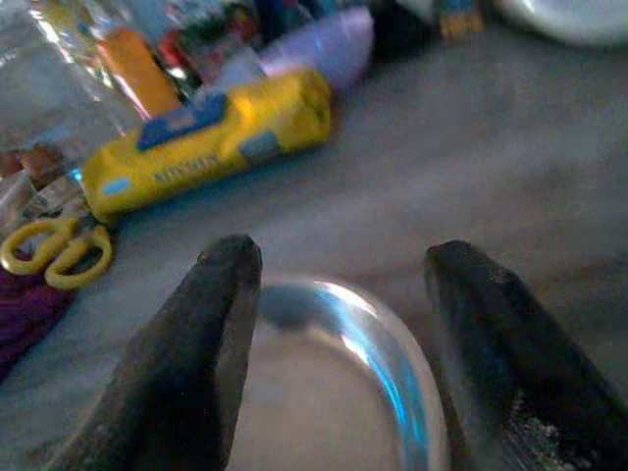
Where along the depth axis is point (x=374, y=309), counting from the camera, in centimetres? 16.3 centimetres
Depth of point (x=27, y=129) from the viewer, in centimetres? 63.8 centimetres
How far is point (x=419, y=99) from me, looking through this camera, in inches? 13.6 inches
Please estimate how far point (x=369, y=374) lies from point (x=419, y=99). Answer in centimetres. 26.1 centimetres
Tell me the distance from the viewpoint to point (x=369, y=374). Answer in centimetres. 16.2 centimetres
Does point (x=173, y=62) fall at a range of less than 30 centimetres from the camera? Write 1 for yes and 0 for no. 0
